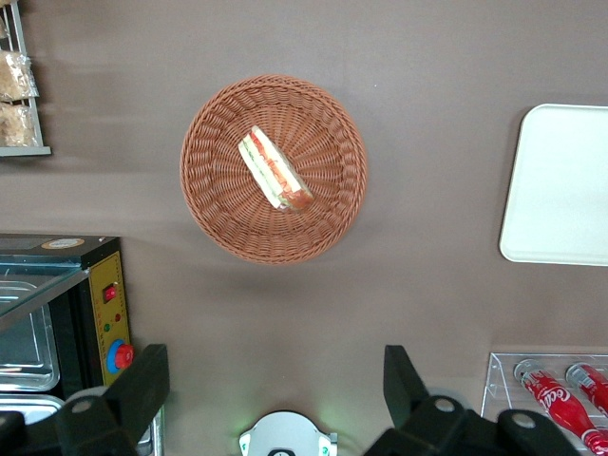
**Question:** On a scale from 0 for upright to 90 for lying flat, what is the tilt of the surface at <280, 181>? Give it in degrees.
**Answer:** 50 deg

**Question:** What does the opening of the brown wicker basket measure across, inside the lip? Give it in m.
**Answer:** 0.273 meters

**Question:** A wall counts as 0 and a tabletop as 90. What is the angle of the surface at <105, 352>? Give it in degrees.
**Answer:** 0 deg

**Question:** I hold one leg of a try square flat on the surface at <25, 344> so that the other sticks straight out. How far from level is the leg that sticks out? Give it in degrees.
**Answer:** 87 deg

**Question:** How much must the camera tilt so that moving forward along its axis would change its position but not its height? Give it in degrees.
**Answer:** 76 deg

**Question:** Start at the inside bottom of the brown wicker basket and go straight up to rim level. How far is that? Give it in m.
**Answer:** 0.043 meters

